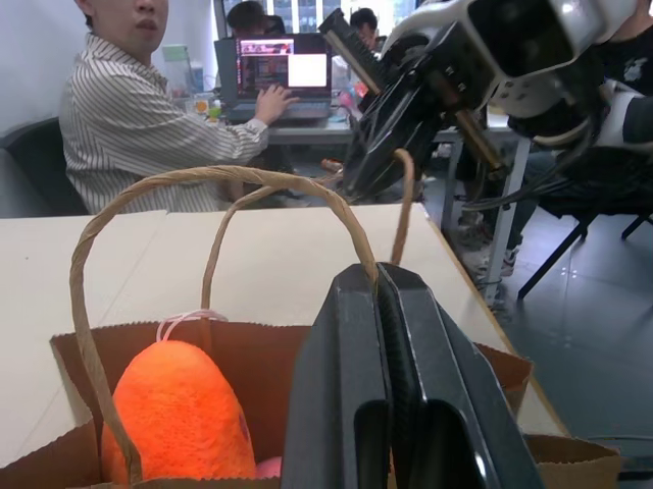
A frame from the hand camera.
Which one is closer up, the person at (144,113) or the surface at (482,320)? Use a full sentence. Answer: Between the person at (144,113) and the surface at (482,320), the lens is nearest to the surface at (482,320).
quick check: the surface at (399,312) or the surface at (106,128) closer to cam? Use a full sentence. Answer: The nearer to the camera, of the surface at (399,312) and the surface at (106,128), is the surface at (399,312).
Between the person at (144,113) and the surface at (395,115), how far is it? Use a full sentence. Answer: Measured point to point, the surface at (395,115) and the person at (144,113) are 0.795 m apart.
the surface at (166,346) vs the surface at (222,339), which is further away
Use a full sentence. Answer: In this photo, of the surface at (166,346) and the surface at (222,339), the more distant one is the surface at (222,339).
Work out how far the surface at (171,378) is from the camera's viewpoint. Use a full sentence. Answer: The surface at (171,378) sits 0.167 m from the camera.
